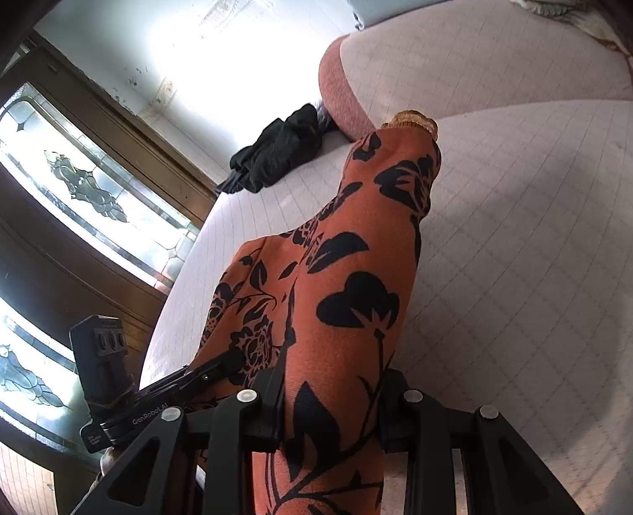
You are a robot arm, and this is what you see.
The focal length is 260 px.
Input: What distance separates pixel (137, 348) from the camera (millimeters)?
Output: 853 mm
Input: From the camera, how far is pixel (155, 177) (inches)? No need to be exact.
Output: 39 in
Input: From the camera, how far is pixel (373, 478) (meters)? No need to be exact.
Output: 0.06 m
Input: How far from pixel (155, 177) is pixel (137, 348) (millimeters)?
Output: 758 mm
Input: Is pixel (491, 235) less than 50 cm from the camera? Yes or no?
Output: yes
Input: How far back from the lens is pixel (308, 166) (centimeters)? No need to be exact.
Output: 54 cm
